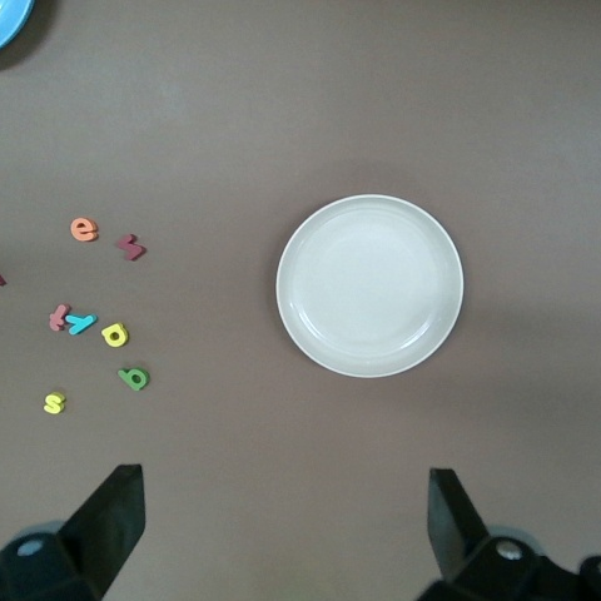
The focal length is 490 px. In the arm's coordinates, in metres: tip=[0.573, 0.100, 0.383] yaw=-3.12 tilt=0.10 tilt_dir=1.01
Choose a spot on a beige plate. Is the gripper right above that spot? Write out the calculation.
Beige plate: at (371, 287)
Where the gripper would land: (327, 288)
Offset right in the image ≈ 0.048 m
Offset up in the image ≈ 0.001 m
Image right, in the arm's axes = (cos(yaw), sin(yaw)) = (cos(-3.12), sin(-3.12)) = (-1.000, -0.022)
Image up, in the arm's axes = (-sin(yaw), cos(yaw)) = (0.022, -1.000)
Move = offset right · image right + offset up · image up = 0.048 · (-1.000, -0.022) + 0.001 · (0.022, -1.000) = (-0.048, -0.002) m
Goal = tip + move = (0.573, 0.100) + (-0.048, -0.002) = (0.525, 0.098) m
Distance to move = √((-0.048)² + (-0.002)²) = 0.048 m
Lined up (within 0.02 m)? 0.048 ≥ 0.02, so no
